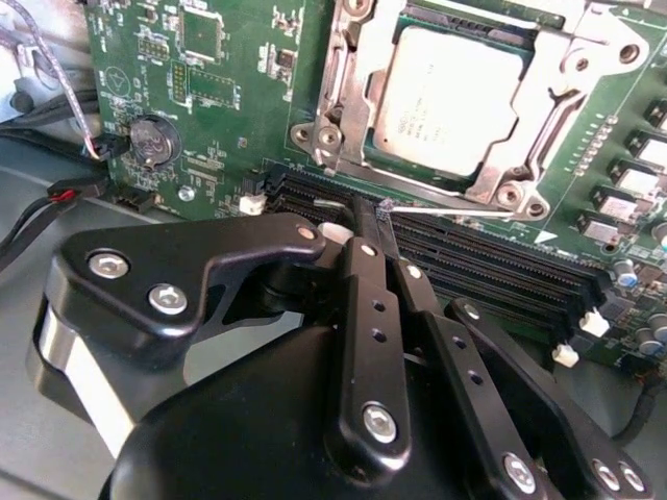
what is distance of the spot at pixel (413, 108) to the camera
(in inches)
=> 5 in
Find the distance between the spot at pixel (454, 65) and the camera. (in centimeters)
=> 13 cm
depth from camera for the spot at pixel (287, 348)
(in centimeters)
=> 8 cm
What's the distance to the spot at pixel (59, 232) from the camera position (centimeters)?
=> 19 cm
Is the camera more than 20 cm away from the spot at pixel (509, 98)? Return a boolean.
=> False
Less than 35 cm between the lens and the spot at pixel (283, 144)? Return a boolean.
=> True
